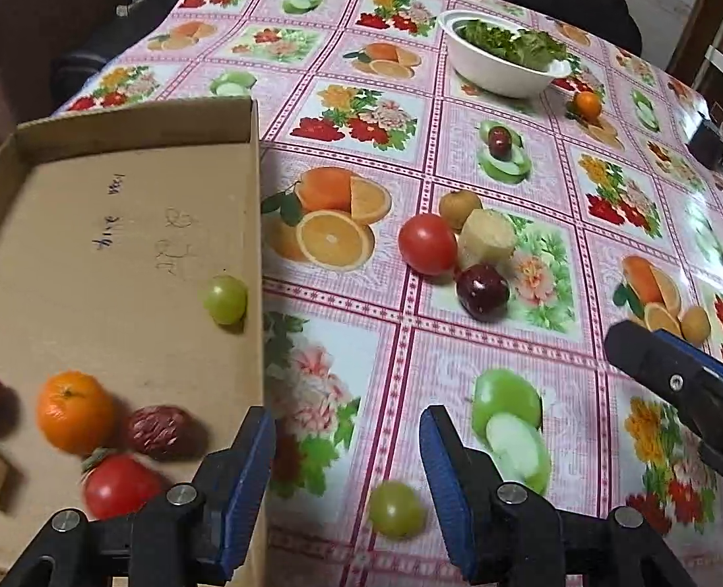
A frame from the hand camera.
Query: Please tell me the depth of the red date at (157,431) as seen from the camera. Measure in centimetres. A rough figure will do. Leave out the unit.
Result: 14
Query: What's the depth to the tomato at (119,485) in centimetres? A rough figure will do. Leave out the unit.
Result: 12
Query: Is the green grape at (395,508) farther from the camera than the cardboard tray at (102,248)?
Result: no
Query: Report the depth value at the pale chunk at (487,235). Measure in centimetres. A rough figure will do. Leave out the unit.
Result: 22
Query: Based on this photo, what's the distance between the surface at (79,237) and the pale chunk at (487,235) in centimetres? A rough figure will do. Leave out the unit.
Result: 25
Query: The brown fruit at (460,207) — depth in centimetres? A rough figure will do. Leave out the unit.
Result: 24
Query: Can you tell me which is farther away, the surface at (79,237) or the surface at (239,43)?
Result: surface at (239,43)
Query: Estimate the real-world distance between the brown fruit at (460,207) and the cardboard tray at (102,248). Measure in centimetres. A rough figure will do. Leave out the unit.
Result: 22
